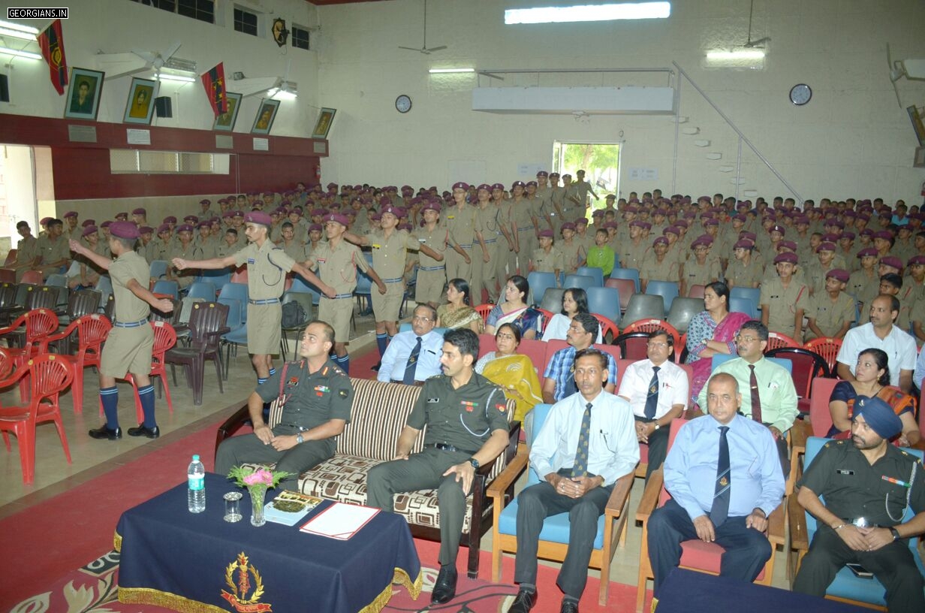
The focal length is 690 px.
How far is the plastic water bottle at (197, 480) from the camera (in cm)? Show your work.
Edge pixels: (195, 454), (196, 513)
Physical size ≈ 28.5 cm
Size in the image = √((196 − 195)² + (513 − 454)²) = 59 px
Depth = focal length × physical size / size in the image = 690 × 28.5 / 59 = 333.3 cm
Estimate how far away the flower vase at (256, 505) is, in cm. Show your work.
Edge pixels: (257, 484), (260, 526)
Physical size ≈ 19.6 cm
Size in the image = √((260 − 257)² + (526 − 484)²) = 42 px
Depth = focal length × physical size / size in the image = 690 × 19.6 / 42 = 322.0 cm
